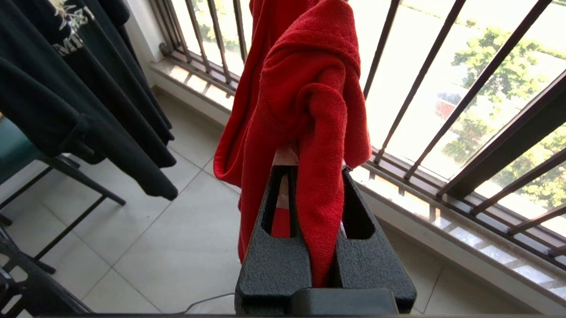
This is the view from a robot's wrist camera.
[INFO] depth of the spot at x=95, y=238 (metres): 1.377
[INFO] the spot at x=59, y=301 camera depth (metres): 0.461
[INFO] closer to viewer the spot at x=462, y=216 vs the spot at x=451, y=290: spot at x=462, y=216
